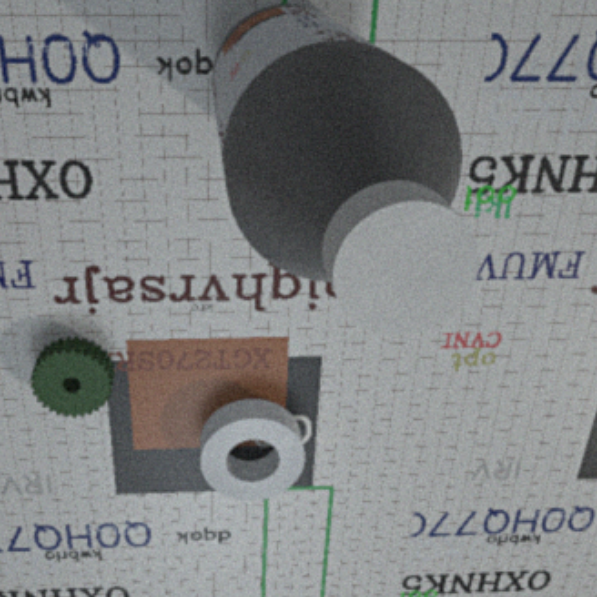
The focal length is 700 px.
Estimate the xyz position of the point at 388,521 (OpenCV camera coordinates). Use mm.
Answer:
(59, 148, 475)

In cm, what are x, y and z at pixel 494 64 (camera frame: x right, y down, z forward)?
(9.2, -11.1, 34.6)

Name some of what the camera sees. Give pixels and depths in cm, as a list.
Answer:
- bottle (332,150): 16.7 cm
- gear (68,386): 38.3 cm

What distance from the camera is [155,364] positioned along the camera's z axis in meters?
0.397

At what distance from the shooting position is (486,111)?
14.04 inches

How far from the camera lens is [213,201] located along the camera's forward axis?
35.7cm

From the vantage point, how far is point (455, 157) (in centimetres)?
19.5

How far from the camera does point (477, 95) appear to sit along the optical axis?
13.87 inches

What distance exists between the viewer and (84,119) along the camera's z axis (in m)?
0.329

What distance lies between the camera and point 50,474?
42.2 centimetres

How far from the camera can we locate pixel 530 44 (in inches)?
13.57
